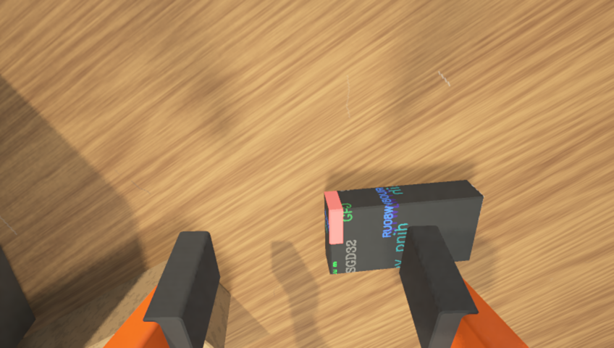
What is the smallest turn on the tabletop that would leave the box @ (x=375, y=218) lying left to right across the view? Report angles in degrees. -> 2
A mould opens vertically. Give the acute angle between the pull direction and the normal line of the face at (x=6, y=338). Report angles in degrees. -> 90
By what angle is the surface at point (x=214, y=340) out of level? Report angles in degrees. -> 90
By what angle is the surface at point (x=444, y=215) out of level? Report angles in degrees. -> 0
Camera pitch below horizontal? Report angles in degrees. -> 62
